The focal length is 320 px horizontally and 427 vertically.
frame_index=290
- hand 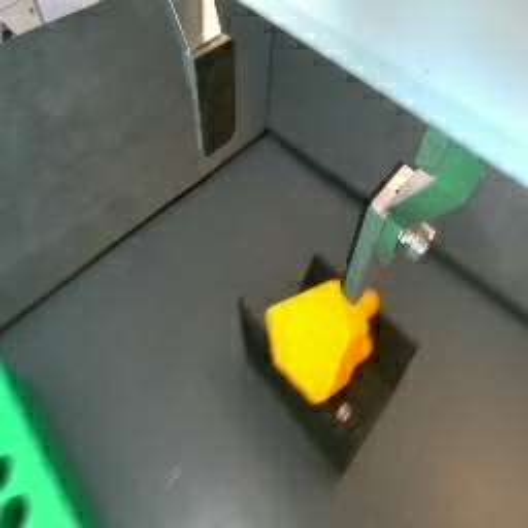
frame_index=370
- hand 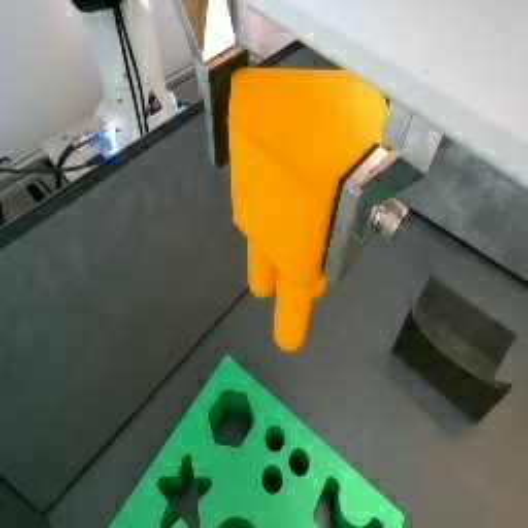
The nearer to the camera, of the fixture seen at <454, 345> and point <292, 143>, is point <292, 143>.
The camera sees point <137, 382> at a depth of 42 cm.
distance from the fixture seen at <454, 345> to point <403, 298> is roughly 9 cm
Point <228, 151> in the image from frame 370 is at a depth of 16 cm.
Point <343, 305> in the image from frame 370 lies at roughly 50 cm from the camera.
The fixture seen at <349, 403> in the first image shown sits 29 cm from the camera.
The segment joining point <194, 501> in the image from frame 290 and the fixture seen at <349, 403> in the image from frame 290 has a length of 15 cm.
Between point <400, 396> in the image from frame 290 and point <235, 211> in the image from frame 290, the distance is 26 cm.
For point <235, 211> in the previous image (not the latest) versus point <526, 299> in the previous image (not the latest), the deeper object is point <235, 211> in the previous image (not the latest).
